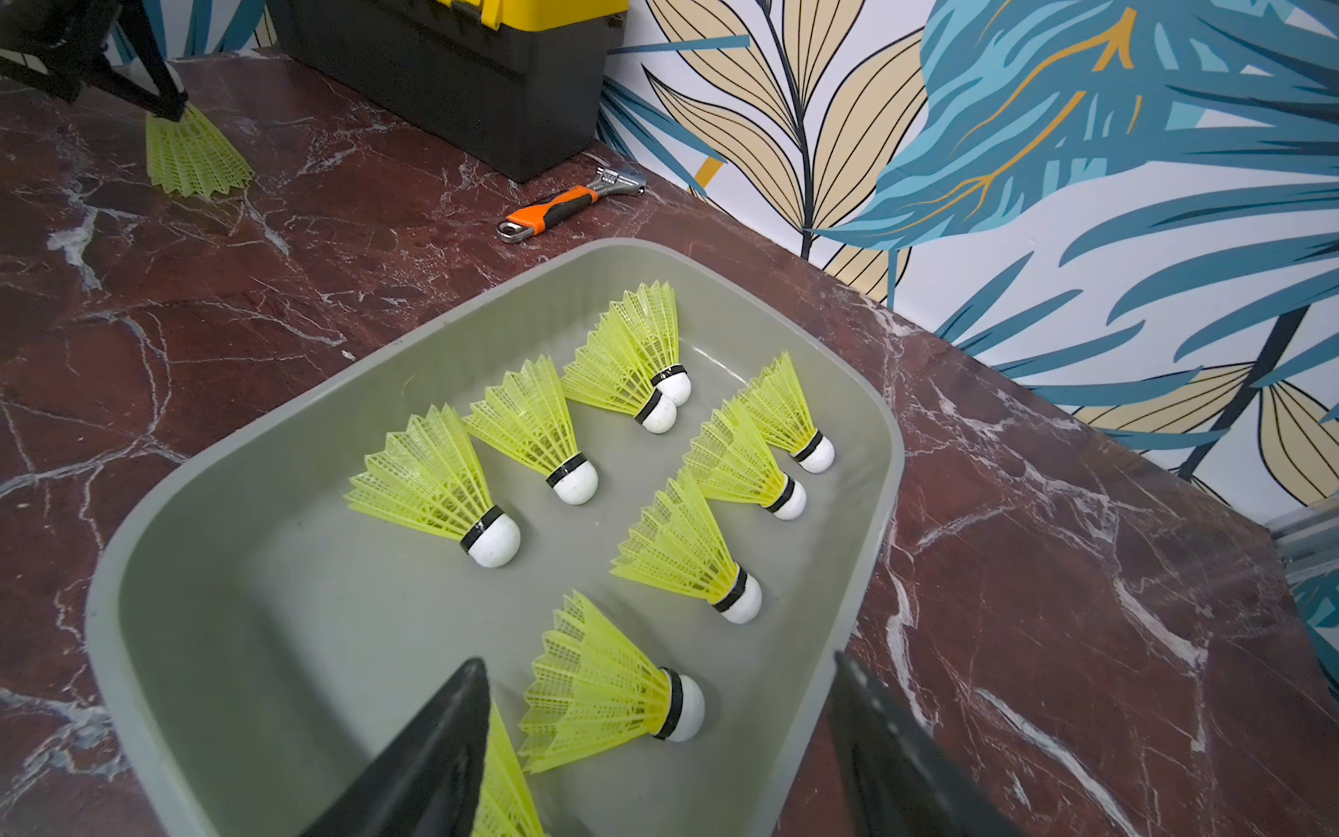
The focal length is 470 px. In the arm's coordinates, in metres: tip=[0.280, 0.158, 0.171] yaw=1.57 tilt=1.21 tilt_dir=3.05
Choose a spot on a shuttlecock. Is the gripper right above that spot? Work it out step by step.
Shuttlecock: at (602, 699)
Spot straight below the gripper: (573, 781)
Error right in the picture ≈ 0.004 m
Error up in the picture ≈ 0.021 m
Picture right, in the arm's axes = (cos(yaw), sin(yaw)) = (cos(1.57), sin(1.57)) = (0.001, 1.000)
Picture up, in the arm's axes = (-sin(yaw), cos(yaw)) = (-1.000, 0.001)
Move = error right × picture right + error up × picture up = 0.004 × (0.001, 1.000) + 0.021 × (-1.000, 0.001) = (-0.021, 0.004) m
New position = tip + move = (0.280, 0.158) + (-0.021, 0.004) = (0.259, 0.162) m
Distance to move = √((-0.021)² + 0.004²) = 0.021 m
Lined up (within 0.02 m)? 0.021 ≥ 0.02, so no
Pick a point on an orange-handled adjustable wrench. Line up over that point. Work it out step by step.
Orange-handled adjustable wrench: at (527, 222)
Spot straight below the gripper: (573, 781)
Error right in the picture ≈ -0.095 m
Error up in the picture ≈ 0.378 m
Picture right, in the arm's axes = (cos(yaw), sin(yaw)) = (cos(1.57), sin(1.57)) = (0.001, 1.000)
Picture up, in the arm's axes = (-sin(yaw), cos(yaw)) = (-1.000, 0.001)
Move = error right × picture right + error up × picture up = -0.095 × (0.001, 1.000) + 0.378 × (-1.000, 0.001) = (-0.378, -0.095) m
New position = tip + move = (0.280, 0.158) + (-0.378, -0.095) = (-0.098, 0.063) m
Distance to move = √((-0.378)² + (-0.095)²) = 0.390 m
Lined up before the move (within 0.02 m)? 0.390 ≥ 0.02, so no
